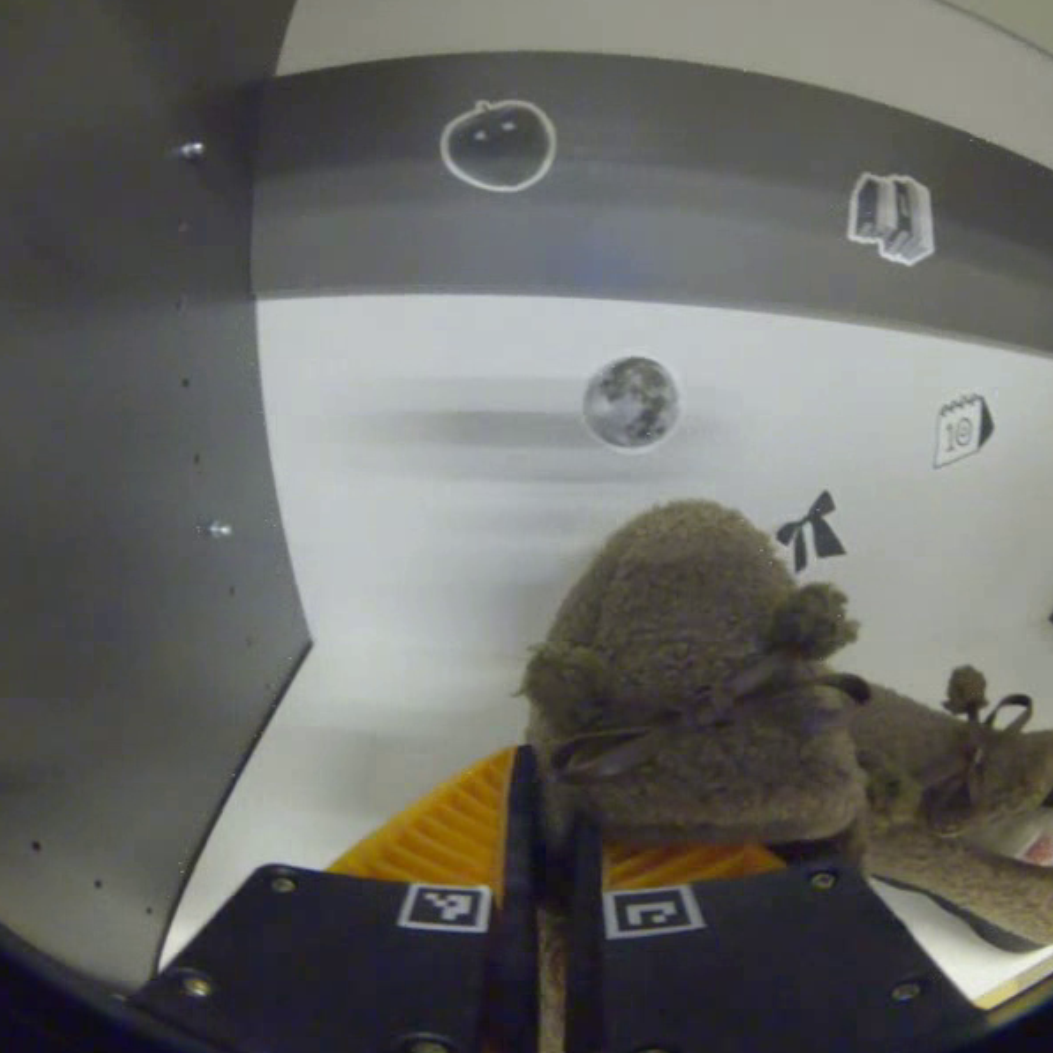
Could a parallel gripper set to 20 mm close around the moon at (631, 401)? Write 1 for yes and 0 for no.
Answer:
0
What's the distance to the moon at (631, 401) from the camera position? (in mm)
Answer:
229 mm
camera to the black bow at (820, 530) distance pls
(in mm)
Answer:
252 mm
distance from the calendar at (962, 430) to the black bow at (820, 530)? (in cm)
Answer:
10 cm
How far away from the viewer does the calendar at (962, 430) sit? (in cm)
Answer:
23 cm
